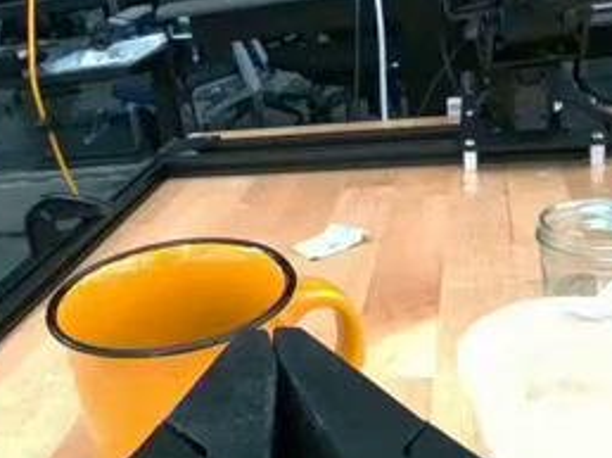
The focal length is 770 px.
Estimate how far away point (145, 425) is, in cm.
31.2
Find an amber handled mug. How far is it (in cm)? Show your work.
Location: (157, 304)
Edges: (74, 379), (315, 278)
Apparent span = sqrt((315 - 74)^2 + (379 - 278)^2) = 261 px
True span ≈ 12.1 cm
Depth = focal length * true span / apparent span = 770 * 12.1 / 261 = 35.7 cm
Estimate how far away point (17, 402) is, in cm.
45.3
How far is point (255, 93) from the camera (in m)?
3.47
